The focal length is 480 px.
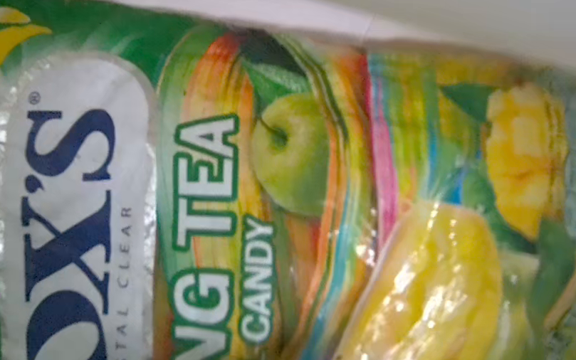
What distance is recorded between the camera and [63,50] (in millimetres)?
87

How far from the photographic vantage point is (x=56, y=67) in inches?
3.38

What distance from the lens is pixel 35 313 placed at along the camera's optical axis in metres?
0.080

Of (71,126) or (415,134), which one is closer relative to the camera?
(71,126)

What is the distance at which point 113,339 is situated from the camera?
8.3cm

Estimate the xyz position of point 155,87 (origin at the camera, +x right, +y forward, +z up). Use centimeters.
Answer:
(-2.6, 8.9, 1.7)

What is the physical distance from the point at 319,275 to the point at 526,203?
4.8cm

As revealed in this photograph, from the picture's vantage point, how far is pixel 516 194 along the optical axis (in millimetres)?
111

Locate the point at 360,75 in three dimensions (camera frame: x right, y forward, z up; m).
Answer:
(0.014, 0.105, 0.021)

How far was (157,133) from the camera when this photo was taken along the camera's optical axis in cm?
8.8

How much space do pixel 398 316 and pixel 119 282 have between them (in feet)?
0.174

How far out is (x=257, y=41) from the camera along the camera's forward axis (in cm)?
10.0

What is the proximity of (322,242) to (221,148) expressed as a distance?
25 mm

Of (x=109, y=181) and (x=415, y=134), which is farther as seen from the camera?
(x=415, y=134)

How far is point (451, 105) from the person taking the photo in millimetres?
110

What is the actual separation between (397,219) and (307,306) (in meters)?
0.024

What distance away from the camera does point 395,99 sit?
0.105 m

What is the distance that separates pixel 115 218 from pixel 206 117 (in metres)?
0.025

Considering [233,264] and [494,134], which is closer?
[233,264]

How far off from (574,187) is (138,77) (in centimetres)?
9.6

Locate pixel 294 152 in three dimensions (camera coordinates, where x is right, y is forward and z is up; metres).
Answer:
(0.000, 0.095, 0.005)
